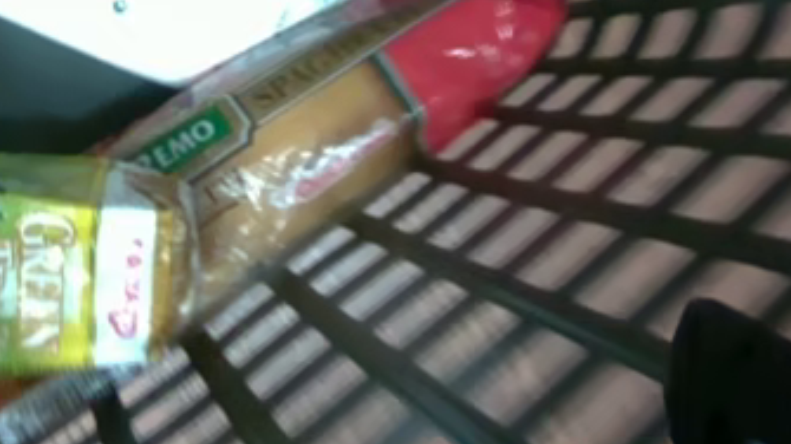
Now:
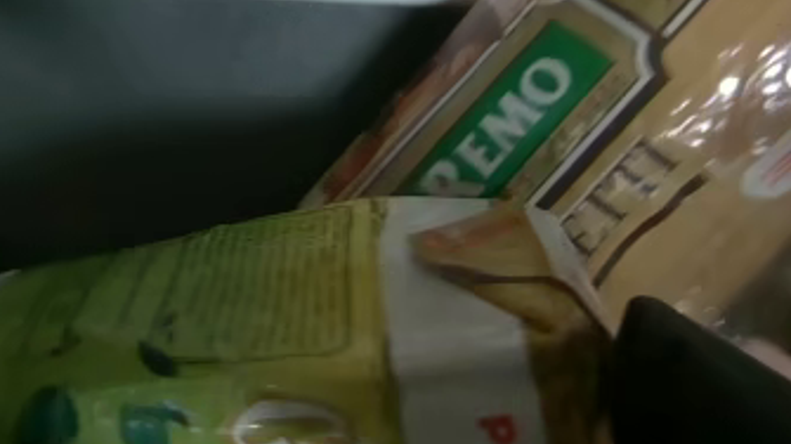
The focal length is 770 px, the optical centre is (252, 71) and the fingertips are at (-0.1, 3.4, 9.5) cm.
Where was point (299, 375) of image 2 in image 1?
[60, 207]
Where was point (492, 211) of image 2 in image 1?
[157, 173]
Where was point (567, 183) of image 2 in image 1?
[199, 177]
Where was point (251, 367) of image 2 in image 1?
[40, 199]
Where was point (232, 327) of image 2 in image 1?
[34, 184]
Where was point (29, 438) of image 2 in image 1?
out of view
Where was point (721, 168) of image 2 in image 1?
[262, 189]
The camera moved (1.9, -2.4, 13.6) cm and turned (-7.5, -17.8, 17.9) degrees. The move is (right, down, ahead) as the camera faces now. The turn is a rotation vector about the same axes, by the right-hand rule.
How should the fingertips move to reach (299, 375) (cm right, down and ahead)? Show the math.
In image 1: (60, 207)
Lens distortion: small
Without the rotation = (60, 207) rotated by (7.5, 17.8, -17.9) degrees = (334, 118)
Disparity in y = 118 - 375 = -257 px
Pixels from centre = 118 - 71 = 47 px
Depth = (focal length · move down - pixels from centre · move ahead) / disparity = (770 · (-2.4) - 47 · 13.6) / (-257) = (-1848 - 639.2) / (-257) = -2487.2 / (-257) = 9.7 cm
Right of the camera = (x - centre x) · depth / focal length = (299 - 252) · 9.7 / 770 = 0.6 cm
Down from the camera = (y - centre y) · depth / focal length = (375 - 71) · 9.7 / 770 = 3.8 cm
From the fingertips = (right, down, depth) - fingertips = (0.6, 3.8, 9.7) - (-0.1, 3.4, 9.5) = (0.7, 0.4, 0.2) cm
Between the fingers? yes
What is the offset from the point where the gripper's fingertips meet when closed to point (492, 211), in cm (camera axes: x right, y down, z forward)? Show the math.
In image 1: (157, 173)
Lens distortion: small
Without the rotation = (157, 173) rotated by (7.5, 17.8, -17.9) degrees = (415, 60)
Disparity in y = 60 - 211 = -151 px
Pixels from centre = 60 - 71 = -11 px
Depth = (focal length · move down - pixels from centre · move ahead) / disparity = (770 · (-2.4) - (-11) · 13.6) / (-151) = (-1848 - (-149.6)) / (-151) = -1698.4 / (-151) = 11.2 cm
Right of the camera = (x - centre x) · depth / focal length = (492 - 252) · 11.2 / 770 = 3.5 cm
Down from the camera = (y - centre y) · depth / focal length = (211 - 71) · 11.2 / 770 = 2.0 cm
From the fingertips = (right, down, depth) - fingertips = (3.5, 2.0, 11.2) - (-0.1, 3.4, 9.5) = (3.6, -1.4, 1.7) cm
Between the fingers? no
